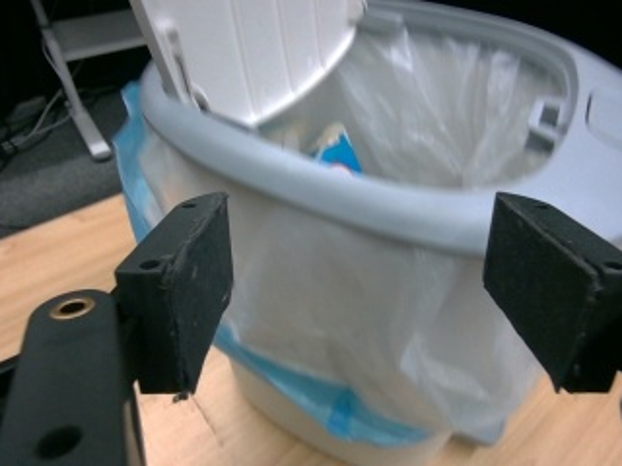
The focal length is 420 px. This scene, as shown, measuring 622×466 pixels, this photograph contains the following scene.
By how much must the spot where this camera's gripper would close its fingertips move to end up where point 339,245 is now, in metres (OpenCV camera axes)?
(-0.001, 0.008, 0.022)

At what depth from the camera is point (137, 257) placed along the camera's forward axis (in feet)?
0.252

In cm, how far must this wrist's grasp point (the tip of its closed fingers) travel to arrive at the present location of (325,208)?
1.7

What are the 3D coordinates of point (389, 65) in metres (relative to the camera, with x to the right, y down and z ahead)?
(0.049, -0.105, 0.262)

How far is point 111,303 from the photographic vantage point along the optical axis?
72 millimetres

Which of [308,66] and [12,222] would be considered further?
[12,222]

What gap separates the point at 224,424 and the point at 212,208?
0.891ft

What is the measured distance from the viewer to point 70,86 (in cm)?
177.6

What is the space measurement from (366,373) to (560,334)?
9.0cm

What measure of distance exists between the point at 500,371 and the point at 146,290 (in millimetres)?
129

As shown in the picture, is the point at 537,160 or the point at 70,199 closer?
the point at 537,160

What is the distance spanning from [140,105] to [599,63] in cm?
20.5

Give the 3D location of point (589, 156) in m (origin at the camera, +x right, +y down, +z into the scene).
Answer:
(0.095, -0.026, 0.139)

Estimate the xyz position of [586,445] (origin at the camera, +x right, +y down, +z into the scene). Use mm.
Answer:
(207, 161, 306)

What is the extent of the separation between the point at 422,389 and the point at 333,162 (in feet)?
0.584

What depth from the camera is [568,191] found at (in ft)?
0.418

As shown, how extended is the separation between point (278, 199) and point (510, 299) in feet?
0.231

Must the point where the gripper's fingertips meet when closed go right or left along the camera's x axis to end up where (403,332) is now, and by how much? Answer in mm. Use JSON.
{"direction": "right", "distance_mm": 20}

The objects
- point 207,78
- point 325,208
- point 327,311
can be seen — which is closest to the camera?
point 325,208

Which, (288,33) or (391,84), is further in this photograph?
(391,84)

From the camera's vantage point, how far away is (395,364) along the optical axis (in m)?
0.138

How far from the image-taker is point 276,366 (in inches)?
7.01

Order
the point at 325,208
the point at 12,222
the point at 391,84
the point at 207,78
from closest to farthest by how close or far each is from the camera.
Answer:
the point at 325,208
the point at 207,78
the point at 391,84
the point at 12,222

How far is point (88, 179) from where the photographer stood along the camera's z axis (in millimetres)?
1596

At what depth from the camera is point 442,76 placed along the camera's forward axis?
252 millimetres

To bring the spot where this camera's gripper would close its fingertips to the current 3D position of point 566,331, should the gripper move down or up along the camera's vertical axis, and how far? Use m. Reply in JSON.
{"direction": "down", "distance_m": 0.023}

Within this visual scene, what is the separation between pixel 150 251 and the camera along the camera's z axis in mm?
79
